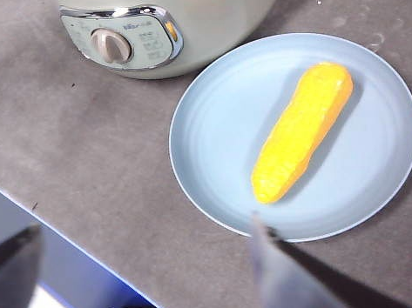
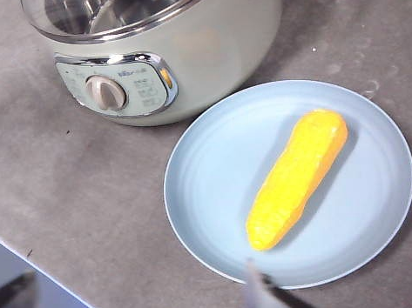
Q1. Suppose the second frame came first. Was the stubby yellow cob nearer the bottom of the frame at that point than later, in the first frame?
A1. Yes

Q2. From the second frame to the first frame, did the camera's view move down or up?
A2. Down

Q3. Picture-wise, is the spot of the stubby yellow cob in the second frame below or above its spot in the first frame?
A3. Below

